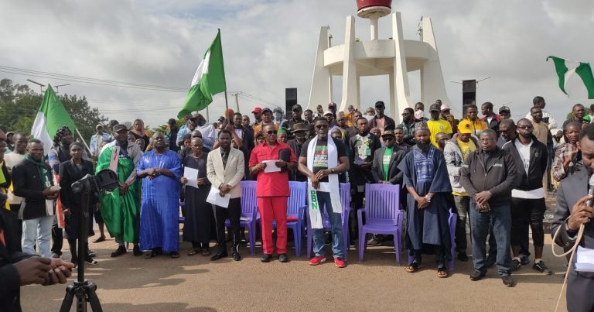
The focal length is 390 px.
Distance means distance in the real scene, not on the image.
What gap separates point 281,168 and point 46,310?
10.7 feet

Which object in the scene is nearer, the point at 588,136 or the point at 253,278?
the point at 588,136

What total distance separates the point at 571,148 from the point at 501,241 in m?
1.57

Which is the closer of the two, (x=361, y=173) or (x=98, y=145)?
(x=361, y=173)

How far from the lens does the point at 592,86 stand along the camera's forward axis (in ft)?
23.3

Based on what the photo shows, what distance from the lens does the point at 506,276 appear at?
15.6ft

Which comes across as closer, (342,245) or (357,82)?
(342,245)

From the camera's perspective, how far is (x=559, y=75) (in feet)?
23.9

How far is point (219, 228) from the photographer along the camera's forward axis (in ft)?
20.0

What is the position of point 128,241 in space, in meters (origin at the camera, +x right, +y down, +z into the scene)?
(-2.73, 1.39, 6.35)

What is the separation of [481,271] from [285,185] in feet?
9.30

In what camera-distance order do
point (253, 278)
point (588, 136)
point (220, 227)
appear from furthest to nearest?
point (220, 227)
point (253, 278)
point (588, 136)

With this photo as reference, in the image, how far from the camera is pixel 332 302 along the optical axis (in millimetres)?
4246

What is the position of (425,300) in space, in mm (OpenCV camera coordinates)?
(1400, 1573, 4301)

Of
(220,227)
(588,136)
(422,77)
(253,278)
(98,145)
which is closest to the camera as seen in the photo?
(588,136)

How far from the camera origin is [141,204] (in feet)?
20.4

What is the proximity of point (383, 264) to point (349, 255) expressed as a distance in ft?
2.05

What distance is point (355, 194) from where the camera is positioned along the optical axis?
22.4 feet

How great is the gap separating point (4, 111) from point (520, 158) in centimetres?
5465

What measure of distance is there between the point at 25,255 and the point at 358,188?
539 cm

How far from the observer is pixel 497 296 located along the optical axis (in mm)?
4402

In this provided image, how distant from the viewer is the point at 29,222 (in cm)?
521

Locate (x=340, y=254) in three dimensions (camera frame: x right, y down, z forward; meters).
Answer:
(0.62, 1.38, 5.54)
